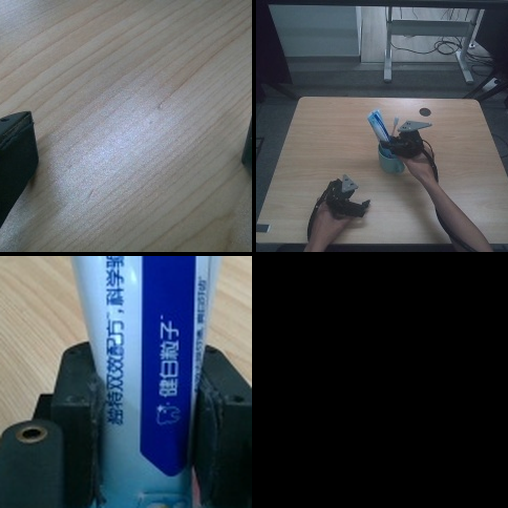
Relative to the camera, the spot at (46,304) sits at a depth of 30.5 centimetres.
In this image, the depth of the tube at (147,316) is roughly 7.5 centimetres.
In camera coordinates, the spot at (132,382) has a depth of 8.0 centimetres.
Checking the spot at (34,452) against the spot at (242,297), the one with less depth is the spot at (34,452).
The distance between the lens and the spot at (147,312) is 7.4 centimetres.
